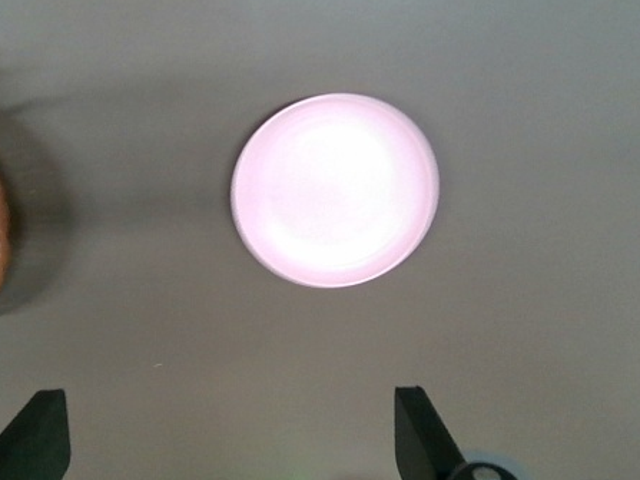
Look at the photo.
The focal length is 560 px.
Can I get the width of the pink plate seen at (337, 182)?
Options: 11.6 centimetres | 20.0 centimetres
20.0 centimetres

